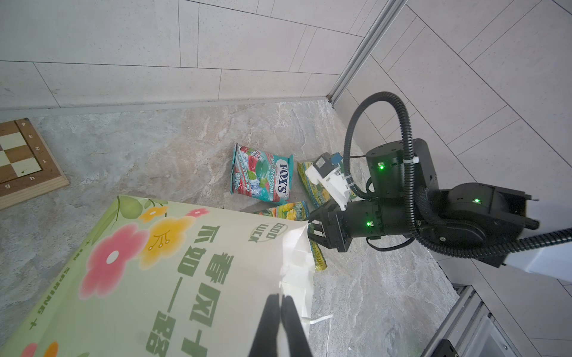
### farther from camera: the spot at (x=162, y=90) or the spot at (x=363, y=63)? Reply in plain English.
From the camera's viewpoint, the farther of the spot at (x=162, y=90) and the spot at (x=363, y=63) is the spot at (x=363, y=63).

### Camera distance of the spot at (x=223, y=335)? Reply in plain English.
The depth of the spot at (x=223, y=335) is 120 mm.

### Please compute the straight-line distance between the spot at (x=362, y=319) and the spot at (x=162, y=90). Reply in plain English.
Measured point to point, the spot at (x=362, y=319) and the spot at (x=162, y=90) are 665 mm apart.

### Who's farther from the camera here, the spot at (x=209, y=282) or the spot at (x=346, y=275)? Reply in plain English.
Checking the spot at (x=209, y=282) against the spot at (x=346, y=275), the farther from the camera turns out to be the spot at (x=346, y=275).

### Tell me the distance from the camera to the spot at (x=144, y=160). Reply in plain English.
The depth of the spot at (x=144, y=160) is 397 mm.

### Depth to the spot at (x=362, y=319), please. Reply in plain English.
The spot at (x=362, y=319) has a depth from the camera of 418 mm.

